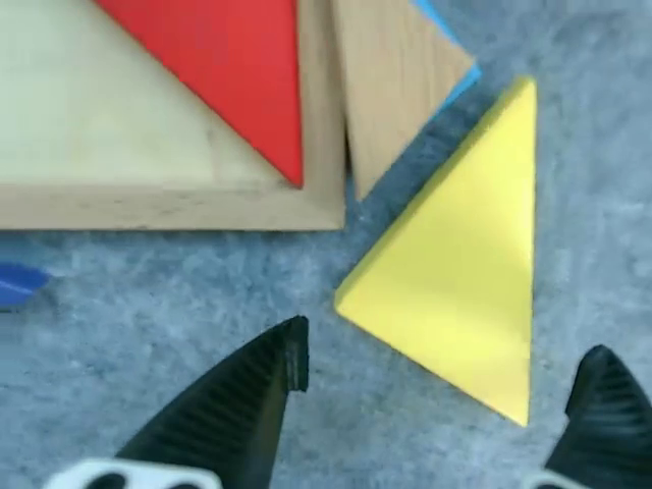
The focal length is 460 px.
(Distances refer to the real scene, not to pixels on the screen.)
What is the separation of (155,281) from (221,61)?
0.206ft

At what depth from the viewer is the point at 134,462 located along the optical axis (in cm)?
7.6

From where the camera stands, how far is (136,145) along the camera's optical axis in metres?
0.10

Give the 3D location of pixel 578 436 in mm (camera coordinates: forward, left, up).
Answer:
(82, -43, -34)

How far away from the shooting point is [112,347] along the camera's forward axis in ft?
0.44

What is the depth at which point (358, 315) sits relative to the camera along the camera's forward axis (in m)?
0.12

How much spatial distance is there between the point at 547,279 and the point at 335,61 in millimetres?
79

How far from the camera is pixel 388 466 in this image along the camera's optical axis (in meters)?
0.15

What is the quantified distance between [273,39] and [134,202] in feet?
0.16

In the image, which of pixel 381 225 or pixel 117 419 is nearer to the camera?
pixel 381 225

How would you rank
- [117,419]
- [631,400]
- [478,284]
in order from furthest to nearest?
[117,419], [478,284], [631,400]

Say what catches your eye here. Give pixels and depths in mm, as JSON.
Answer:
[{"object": "yellow triangle", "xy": [458, 295], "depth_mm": 114}]

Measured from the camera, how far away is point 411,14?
0.09 metres

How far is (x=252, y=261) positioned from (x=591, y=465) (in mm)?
86

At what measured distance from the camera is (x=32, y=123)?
10.4cm

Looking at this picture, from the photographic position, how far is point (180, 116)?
10.2 cm

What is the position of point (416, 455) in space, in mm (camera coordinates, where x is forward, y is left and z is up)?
(153, -26, -70)

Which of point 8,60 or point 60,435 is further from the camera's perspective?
point 60,435
